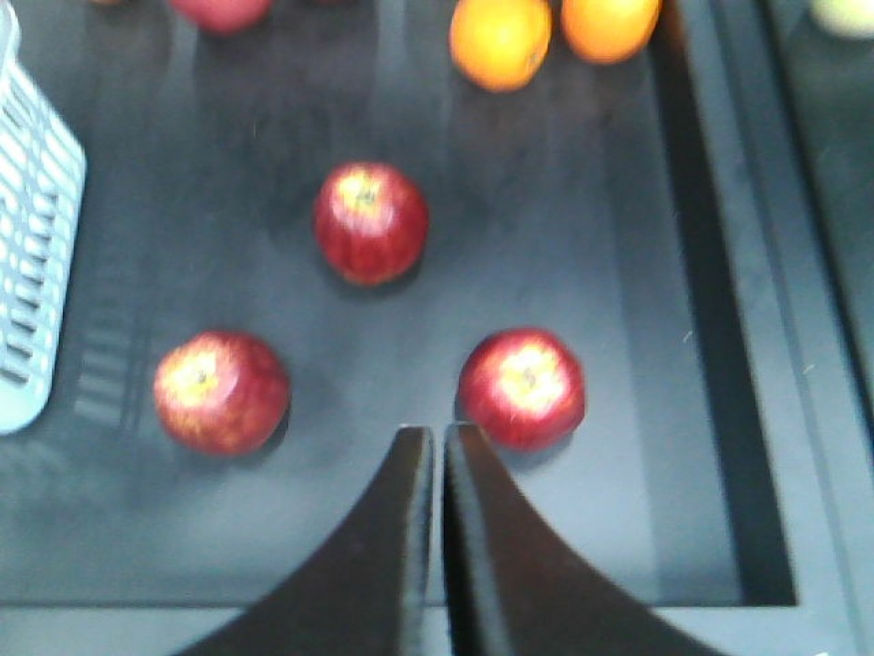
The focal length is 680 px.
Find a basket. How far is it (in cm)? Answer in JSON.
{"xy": [41, 156], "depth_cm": 44.1}
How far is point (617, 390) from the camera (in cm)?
43.6
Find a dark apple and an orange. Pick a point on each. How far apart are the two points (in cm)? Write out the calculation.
Dark apple: at (223, 386), depth ~ 37.0 cm
Orange: at (499, 37), depth ~ 48.3 cm
Offset in the image plane ~ 28.3 cm
Depth offset = 48.3 - 37.0 = 11.3 cm
Straight-line distance = sqrt(offset in the image plane**2 + depth offset**2) = sqrt(28.3**2 + 11.3**2) = 30.5 cm
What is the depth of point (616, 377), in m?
0.439
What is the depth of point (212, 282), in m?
0.474
